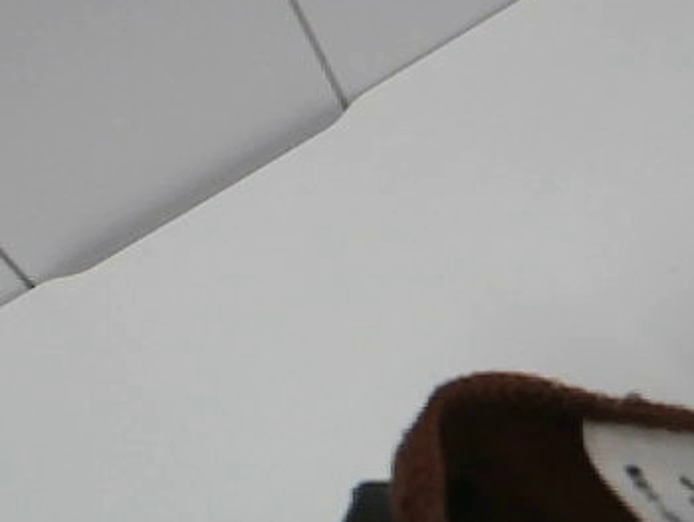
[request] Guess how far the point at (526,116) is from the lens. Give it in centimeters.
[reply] 96.6
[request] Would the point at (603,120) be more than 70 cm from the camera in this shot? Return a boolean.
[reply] true
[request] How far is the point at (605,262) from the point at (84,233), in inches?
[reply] 22.3
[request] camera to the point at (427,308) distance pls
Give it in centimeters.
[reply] 82.6
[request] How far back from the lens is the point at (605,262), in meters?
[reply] 0.783
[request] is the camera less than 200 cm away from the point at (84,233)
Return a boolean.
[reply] true
